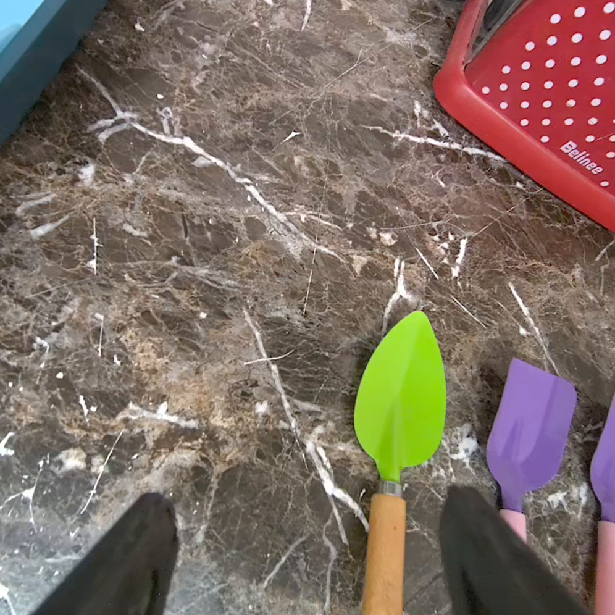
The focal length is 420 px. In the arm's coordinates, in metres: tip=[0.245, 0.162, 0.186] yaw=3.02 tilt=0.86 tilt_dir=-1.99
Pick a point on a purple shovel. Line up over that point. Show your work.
Purple shovel: at (531, 426)
Spot straight below the gripper: (215, 462)
Gap right in the picture ≈ 0.231 m
Gap up in the picture ≈ 0.022 m
Picture right, in the arm's axes = (cos(yaw), sin(yaw)) = (cos(3.02), sin(3.02)) = (-0.993, 0.121)
Picture up, in the arm's axes = (-sin(yaw), cos(yaw)) = (-0.121, -0.993)
Move = gap right × picture right + gap up × picture up = 0.231 × (-0.993, 0.121) + 0.022 × (-0.121, -0.993) = (-0.232, 0.006) m
New position = tip + move = (0.245, 0.162) + (-0.232, 0.006) = (0.013, 0.168) m
Length of the move = √((-0.232)² + 0.006²) = 0.232 m
Lined up to begin with (within 0.02 m)? 0.232 ≥ 0.02, so no
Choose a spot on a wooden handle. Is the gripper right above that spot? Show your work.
Wooden handle: at (387, 516)
Spot straight below the gripper: (215, 462)
Gap right in the picture ≈ 0.106 m
Gap up in the picture ≈ -0.029 m
Picture right, in the arm's axes = (cos(yaw), sin(yaw)) = (cos(3.02), sin(3.02)) = (-0.993, 0.121)
Picture up, in the arm's axes = (-sin(yaw), cos(yaw)) = (-0.121, -0.993)
Move = gap right × picture right + gap up × picture up = 0.106 × (-0.993, 0.121) + (-0.029) × (-0.121, -0.993) = (-0.102, 0.042) m
New position = tip + move = (0.245, 0.162) + (-0.102, 0.042) = (0.143, 0.204) m
Length of the move = √((-0.102)² + 0.042²) = 0.110 m
Lined up (within 0.02 m)? 0.110 ≥ 0.02, so no
